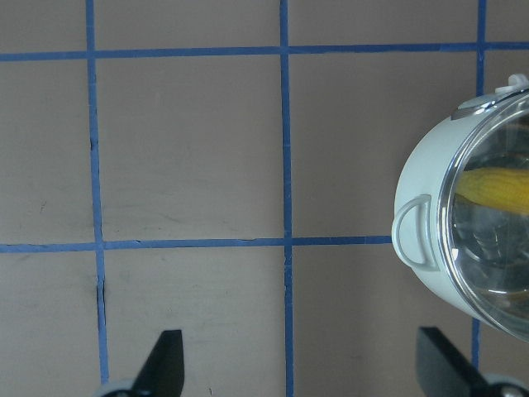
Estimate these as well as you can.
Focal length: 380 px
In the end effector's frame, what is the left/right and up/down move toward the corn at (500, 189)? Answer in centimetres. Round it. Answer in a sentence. The in-plane displacement from the gripper axis to the corn at (500, 189) amounts to 23 centimetres to the right and 4 centimetres up.
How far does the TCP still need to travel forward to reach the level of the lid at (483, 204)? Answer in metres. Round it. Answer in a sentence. Counting only the direction the gripper points, the lid at (483, 204) is ahead of the jaw tips by 0.25 metres.
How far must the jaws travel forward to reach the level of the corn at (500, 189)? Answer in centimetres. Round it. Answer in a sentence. Projected onto the approach axis, the distance from the fingertips to the corn at (500, 189) comes to 23 centimetres.
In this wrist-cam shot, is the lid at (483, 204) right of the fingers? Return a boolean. true
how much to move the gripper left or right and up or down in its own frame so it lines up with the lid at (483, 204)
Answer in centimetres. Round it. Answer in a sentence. To center the lid at (483, 204) on the tool axis, the gripper moves 22 centimetres to the right and 3 centimetres up.
